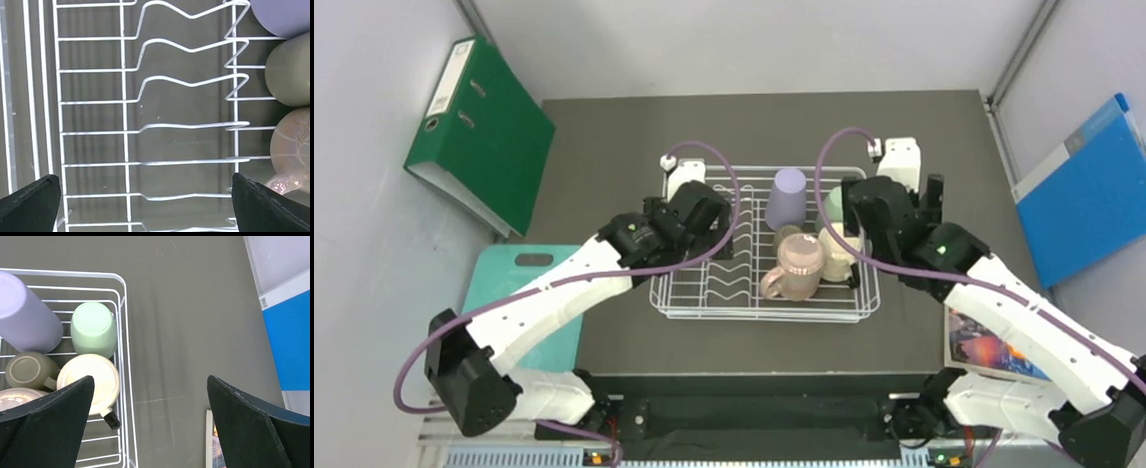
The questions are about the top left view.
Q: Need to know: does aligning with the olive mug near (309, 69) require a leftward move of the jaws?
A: No.
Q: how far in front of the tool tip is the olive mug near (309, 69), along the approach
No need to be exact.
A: About 12 centimetres.
